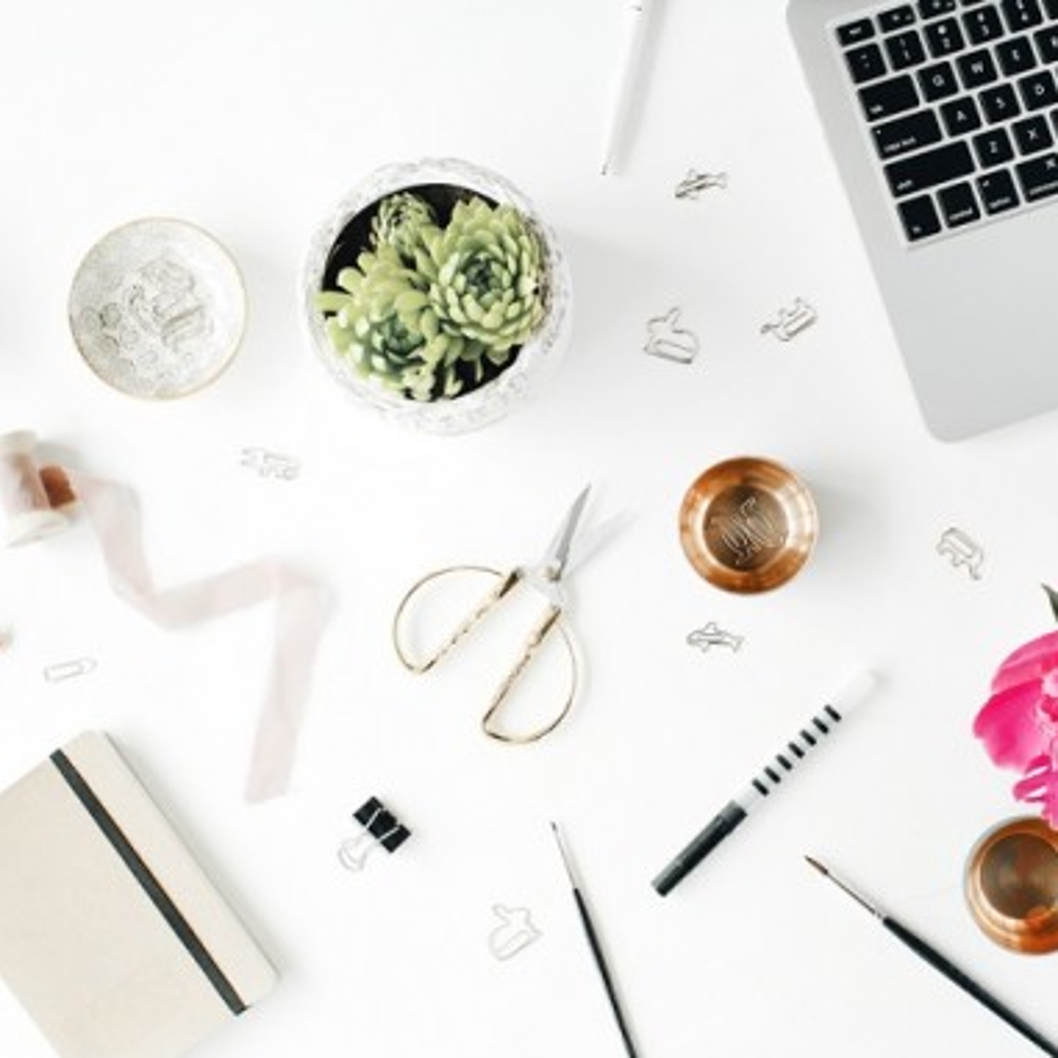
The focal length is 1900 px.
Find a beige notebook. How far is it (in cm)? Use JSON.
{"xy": [98, 917], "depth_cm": 91.9}
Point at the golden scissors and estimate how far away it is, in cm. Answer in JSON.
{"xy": [487, 603], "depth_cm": 91.8}
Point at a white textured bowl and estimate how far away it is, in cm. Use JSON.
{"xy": [504, 379], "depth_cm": 84.5}
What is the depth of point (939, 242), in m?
0.890
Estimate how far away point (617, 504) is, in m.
0.925
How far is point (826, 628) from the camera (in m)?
0.927
